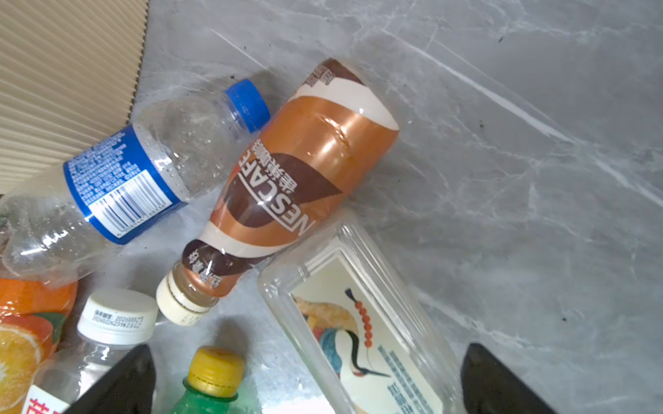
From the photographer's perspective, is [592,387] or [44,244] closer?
[44,244]

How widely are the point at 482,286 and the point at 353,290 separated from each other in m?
0.097

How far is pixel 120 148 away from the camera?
6.65 inches

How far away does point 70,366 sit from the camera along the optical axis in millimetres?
183

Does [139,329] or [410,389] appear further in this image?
[139,329]

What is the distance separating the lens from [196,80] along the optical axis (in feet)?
0.754

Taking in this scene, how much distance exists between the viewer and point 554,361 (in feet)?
0.668

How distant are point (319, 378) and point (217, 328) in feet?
0.309

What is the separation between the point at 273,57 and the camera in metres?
0.226

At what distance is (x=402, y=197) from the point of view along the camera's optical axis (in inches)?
8.45

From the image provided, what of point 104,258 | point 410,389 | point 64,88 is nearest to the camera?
point 410,389

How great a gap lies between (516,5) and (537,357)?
200mm

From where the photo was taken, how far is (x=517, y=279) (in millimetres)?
208

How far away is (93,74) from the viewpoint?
0.625 ft

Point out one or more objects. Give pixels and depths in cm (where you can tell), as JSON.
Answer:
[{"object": "brown Nescafe bottle", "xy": [282, 181], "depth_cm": 16.3}, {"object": "blue-label water bottle", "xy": [117, 181]}, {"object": "crane label", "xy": [365, 341], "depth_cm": 14.9}, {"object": "yellow cap", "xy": [217, 372], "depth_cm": 18.8}]

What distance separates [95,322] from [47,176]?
0.261ft

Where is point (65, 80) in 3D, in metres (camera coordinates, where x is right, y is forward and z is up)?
(-0.151, 0.172, 0.067)

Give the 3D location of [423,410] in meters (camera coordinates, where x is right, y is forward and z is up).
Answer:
(0.037, 0.149, -0.077)
